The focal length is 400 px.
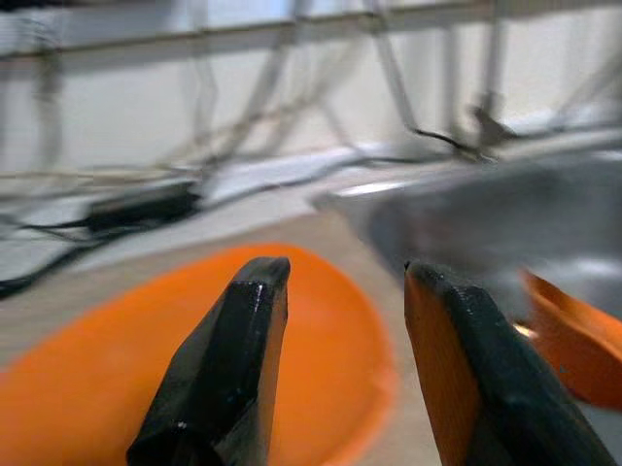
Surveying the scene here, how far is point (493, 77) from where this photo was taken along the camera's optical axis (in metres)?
0.568

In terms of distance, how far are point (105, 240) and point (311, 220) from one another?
241 mm

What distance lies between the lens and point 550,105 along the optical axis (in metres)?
0.620

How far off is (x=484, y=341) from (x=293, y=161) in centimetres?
50.7

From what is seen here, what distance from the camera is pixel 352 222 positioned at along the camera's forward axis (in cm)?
42.5

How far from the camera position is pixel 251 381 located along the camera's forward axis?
0.197 ft

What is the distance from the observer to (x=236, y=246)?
39.8 cm

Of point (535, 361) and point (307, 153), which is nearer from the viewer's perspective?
point (535, 361)

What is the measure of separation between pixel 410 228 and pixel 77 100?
1.437 ft

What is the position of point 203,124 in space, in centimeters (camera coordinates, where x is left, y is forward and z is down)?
(14.3, 49.9, -14.4)

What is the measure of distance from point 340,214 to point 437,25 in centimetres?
30.9

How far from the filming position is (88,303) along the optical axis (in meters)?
0.336

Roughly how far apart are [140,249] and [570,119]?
2.202ft

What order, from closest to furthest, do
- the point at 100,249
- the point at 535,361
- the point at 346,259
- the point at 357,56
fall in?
the point at 535,361
the point at 346,259
the point at 100,249
the point at 357,56

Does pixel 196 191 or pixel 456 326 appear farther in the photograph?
pixel 196 191

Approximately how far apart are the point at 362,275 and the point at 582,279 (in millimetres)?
446

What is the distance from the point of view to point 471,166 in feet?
1.751

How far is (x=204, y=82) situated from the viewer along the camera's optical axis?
1.570 ft

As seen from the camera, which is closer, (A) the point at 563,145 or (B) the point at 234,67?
(B) the point at 234,67

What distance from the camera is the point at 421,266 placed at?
0.310 feet

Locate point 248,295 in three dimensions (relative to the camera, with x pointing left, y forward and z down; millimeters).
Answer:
(13, 75, 11)

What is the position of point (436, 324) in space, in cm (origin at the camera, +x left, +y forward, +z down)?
(-2.4, 7.8, 1.8)

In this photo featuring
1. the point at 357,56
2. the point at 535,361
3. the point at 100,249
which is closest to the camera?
the point at 535,361
